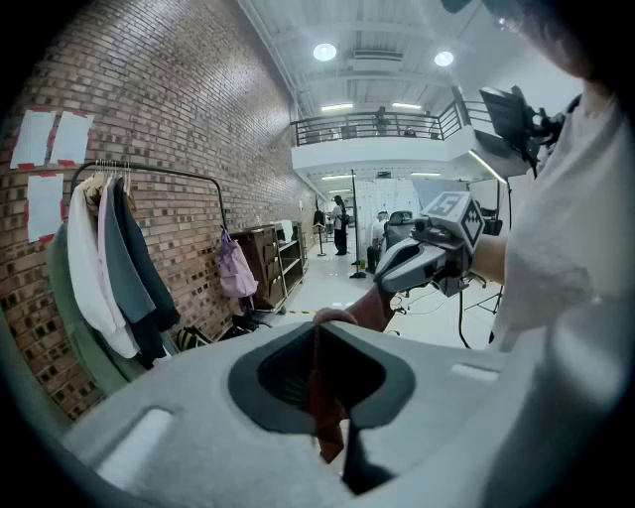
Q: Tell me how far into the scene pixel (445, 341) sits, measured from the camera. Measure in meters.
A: About 1.08 m.
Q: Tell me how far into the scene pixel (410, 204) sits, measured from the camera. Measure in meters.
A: About 2.84 m.
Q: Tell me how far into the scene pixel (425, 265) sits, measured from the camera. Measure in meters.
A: About 0.18 m.
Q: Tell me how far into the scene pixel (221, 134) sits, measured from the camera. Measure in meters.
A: About 1.25 m.
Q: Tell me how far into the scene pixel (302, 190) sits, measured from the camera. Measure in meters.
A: About 4.58 m.
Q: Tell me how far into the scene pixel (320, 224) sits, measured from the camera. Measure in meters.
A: About 4.24 m.
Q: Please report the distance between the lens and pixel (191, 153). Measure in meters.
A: About 0.95 m.
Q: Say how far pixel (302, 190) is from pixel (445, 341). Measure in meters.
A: About 4.85 m.
